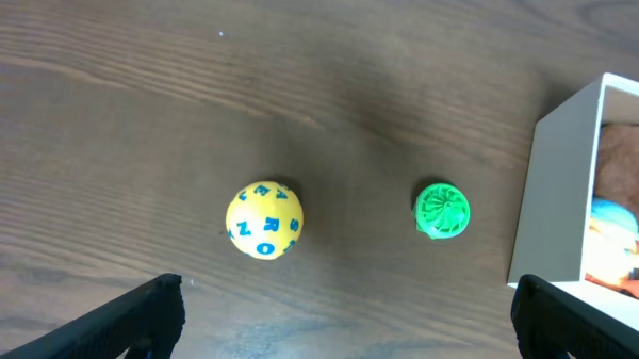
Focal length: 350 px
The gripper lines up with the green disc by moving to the right.
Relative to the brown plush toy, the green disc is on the left in the image.
